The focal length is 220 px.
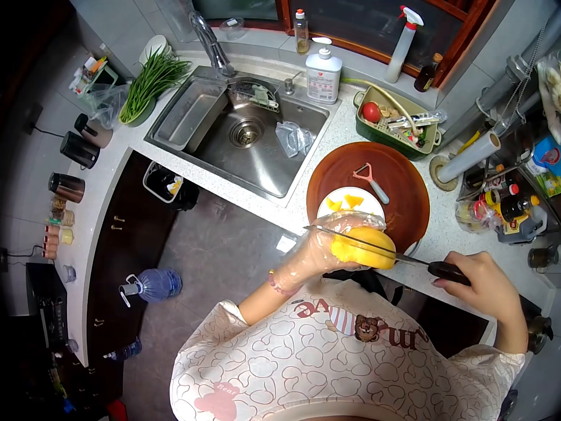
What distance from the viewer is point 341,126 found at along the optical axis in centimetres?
71.0

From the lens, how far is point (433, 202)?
2.021 feet

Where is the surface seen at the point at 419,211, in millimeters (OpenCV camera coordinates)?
(439, 0, 582)

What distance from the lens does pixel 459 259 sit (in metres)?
0.180

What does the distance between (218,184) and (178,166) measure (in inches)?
8.14

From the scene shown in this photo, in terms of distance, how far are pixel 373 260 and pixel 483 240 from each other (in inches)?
28.31

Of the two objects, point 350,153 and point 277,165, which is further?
point 277,165

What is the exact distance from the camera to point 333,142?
2.322 ft

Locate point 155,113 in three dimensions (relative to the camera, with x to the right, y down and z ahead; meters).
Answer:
(-0.635, -0.477, 0.862)

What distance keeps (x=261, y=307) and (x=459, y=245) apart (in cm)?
71.3

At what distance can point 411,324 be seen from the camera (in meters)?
0.227

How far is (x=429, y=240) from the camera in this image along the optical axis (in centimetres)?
59.7

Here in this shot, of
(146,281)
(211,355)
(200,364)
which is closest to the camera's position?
(200,364)

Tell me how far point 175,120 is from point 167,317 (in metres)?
1.411

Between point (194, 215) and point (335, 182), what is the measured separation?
1.228 metres

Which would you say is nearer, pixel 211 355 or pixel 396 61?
pixel 211 355

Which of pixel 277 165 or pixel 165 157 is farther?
pixel 277 165

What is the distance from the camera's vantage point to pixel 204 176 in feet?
2.427

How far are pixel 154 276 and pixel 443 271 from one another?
1489 millimetres

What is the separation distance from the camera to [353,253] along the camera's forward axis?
25.9cm

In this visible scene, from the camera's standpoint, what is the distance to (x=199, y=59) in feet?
2.868

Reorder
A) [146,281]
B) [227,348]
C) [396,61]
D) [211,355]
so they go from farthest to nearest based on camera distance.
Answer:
[146,281]
[396,61]
[227,348]
[211,355]

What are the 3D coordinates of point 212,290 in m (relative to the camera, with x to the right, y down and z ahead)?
(-0.506, 0.571, 1.429)
